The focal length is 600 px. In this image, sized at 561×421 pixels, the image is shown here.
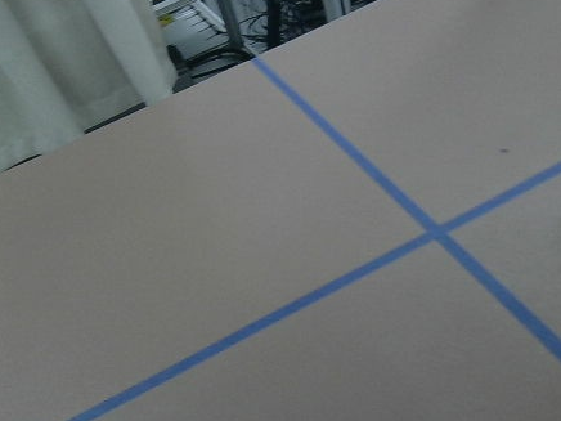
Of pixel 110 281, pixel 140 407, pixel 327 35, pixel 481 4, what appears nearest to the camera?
pixel 140 407

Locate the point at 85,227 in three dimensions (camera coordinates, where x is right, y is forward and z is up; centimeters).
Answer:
(-18.5, 56.7, -1.6)

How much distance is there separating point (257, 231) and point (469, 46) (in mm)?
305

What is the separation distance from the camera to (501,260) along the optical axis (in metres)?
0.397

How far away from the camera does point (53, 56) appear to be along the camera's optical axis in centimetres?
118.8

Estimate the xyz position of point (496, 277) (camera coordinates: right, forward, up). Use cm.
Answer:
(14.0, 38.8, -4.3)

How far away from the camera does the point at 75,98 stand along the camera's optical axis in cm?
125.5

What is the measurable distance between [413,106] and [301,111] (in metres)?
0.114

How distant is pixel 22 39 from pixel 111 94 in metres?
0.231

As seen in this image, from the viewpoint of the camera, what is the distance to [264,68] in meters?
0.704

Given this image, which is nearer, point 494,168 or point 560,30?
point 494,168

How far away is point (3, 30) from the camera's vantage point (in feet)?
3.499

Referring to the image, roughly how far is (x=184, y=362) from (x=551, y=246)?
0.845 feet

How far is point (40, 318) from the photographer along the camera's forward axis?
19.15 inches

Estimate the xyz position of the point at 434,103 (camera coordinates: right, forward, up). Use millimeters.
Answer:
(142, 553, 99)

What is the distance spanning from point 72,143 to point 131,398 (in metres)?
0.391

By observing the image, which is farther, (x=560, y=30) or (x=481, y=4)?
(x=481, y=4)

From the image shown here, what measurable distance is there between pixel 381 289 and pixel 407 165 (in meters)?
0.134

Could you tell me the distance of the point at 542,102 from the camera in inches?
20.05

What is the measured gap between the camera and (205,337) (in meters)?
0.421

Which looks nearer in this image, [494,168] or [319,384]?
[319,384]

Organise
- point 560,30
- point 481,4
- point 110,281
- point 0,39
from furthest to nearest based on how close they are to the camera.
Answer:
point 0,39
point 481,4
point 560,30
point 110,281

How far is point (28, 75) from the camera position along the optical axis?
1121 mm
